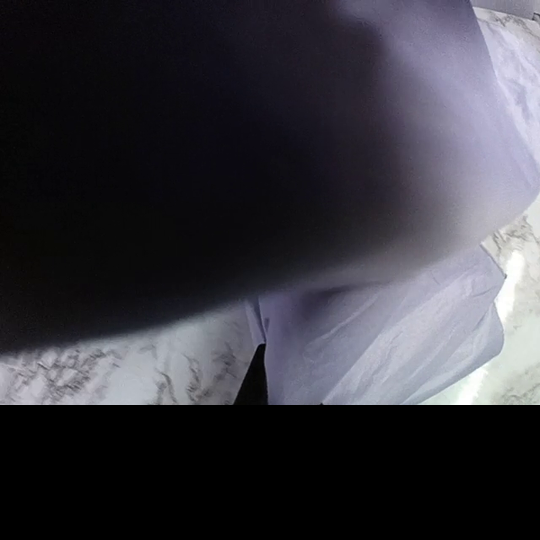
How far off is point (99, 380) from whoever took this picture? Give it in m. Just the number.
0.182
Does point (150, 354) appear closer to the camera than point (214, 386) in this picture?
no
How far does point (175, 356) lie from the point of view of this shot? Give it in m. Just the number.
0.181
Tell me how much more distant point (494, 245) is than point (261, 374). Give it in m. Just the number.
0.082
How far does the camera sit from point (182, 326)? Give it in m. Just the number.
0.193
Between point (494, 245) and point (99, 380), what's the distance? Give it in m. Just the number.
0.326
